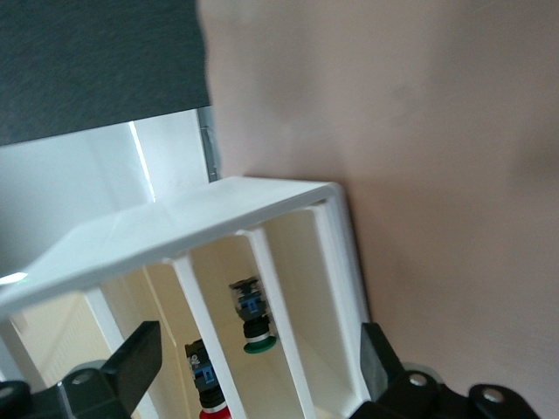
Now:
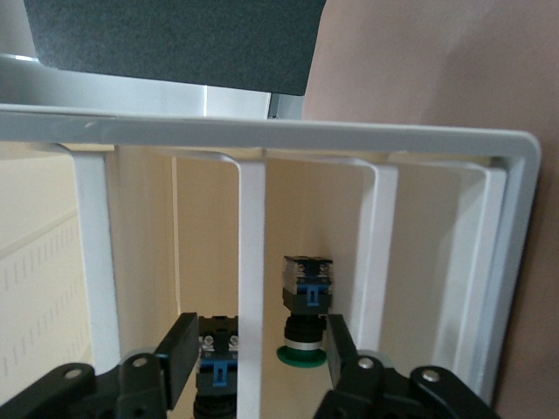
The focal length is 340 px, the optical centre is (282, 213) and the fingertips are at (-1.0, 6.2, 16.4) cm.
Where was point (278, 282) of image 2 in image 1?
[230, 304]
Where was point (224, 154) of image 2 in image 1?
[164, 258]
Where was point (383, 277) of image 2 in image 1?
[278, 288]
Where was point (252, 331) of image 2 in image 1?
[213, 344]
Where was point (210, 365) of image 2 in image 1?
[200, 372]
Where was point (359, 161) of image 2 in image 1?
[240, 231]
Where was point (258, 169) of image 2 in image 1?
[184, 259]
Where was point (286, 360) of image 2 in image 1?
[251, 351]
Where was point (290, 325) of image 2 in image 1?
[247, 328]
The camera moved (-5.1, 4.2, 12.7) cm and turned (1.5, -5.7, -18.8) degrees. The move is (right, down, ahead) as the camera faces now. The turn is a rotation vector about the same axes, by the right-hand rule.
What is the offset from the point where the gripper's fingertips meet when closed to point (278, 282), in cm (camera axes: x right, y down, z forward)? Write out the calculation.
In image 1: (230, 304)
Lens distortion: small
Corrected for the turn = (230, 304) rotated by (-1.5, 5.7, 18.8) degrees = (236, 296)
Shift in x = 236 - 278 = -42 px
Pixels from centre = 236 - 282 = -46 px
Depth = (focal length * move right - pixels from centre * move ahead) / shift = (340 * (-5.1) - (-46) * 12.7) / (-42) = (-1734 - (-584.2)) / (-42) = -1149.8 / (-42) = 27.4 cm
Right of the camera = (x - centre x) * depth / focal length = (278 - 282) * 27.4 / 340 = -0.3 cm
Down from the camera = (y - centre y) * depth / focal length = (282 - 213) * 27.4 / 340 = 5.6 cm
From the fingertips = (right, down, depth) - fingertips = (-0.3, 5.6, 27.4) - (-1.0, 6.2, 16.4) = (0.7, -0.6, 11.0) cm
Between the fingers? no
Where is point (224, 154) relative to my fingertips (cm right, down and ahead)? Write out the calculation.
In image 1: (164, 258)
Lens distortion: small
Corrected for the turn = (164, 258) rotated by (-1.5, 5.7, 18.8) degrees = (191, 231)
Shift in y = 231 - 154 = 77 px
Pixels from centre = 231 - 213 = 18 px
Depth = (focal length * move down - pixels from centre * move ahead) / shift = (340 * 4.2 - 18 * 12.7) / 77 = (1428 - 228.6) / 77 = 1199.4 / 77 = 15.6 cm
Right of the camera = (x - centre x) * depth / focal length = (224 - 282) * 15.6 / 340 = -2.7 cm
Down from the camera = (y - centre y) * depth / focal length = (154 - 213) * 15.6 / 340 = -2.7 cm
From the fingertips = (right, down, depth) - fingertips = (-2.7, -2.7, 15.6) - (-1.0, 6.2, 16.4) = (-1.7, -8.9, -0.8) cm
Between the fingers? no
